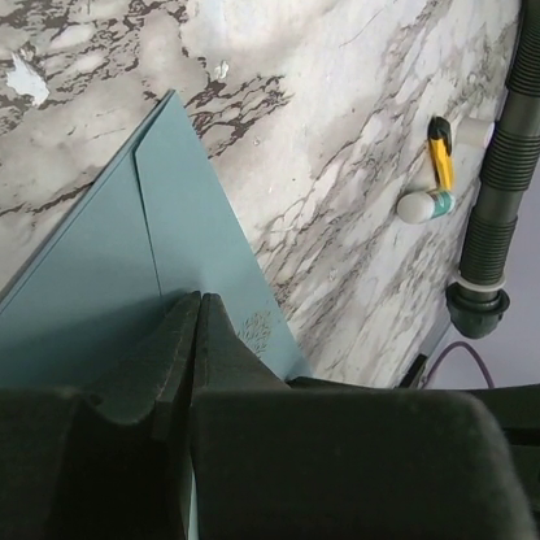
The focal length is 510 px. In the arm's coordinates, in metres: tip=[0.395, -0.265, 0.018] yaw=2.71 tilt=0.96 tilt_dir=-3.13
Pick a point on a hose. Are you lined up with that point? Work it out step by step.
Hose: at (531, 78)
Spot straight below the gripper: (186, 298)
Offset right in the picture ≈ 0.434 m
Offset up in the picture ≈ -0.006 m (as if seen from straight overhead; perspective puts the point's pixel above the landing spot)
Picture right, in the arm's axes = (cos(yaw), sin(yaw)) = (cos(2.71), sin(2.71)) = (-0.908, 0.418)
Picture up, in the arm's axes = (-sin(yaw), cos(yaw)) = (-0.418, -0.908)
Move = offset right · picture right + offset up · picture up = 0.434 · (-0.908, 0.418) + (-0.006) · (-0.418, -0.908) = (-0.392, 0.187) m
Goal = tip + move = (0.395, -0.265) + (-0.392, 0.187) = (0.003, -0.078) m
Length of the move = √((-0.392)² + 0.187²) = 0.434 m
Lined up (within 0.02 m)? 0.434 ≥ 0.02, so no
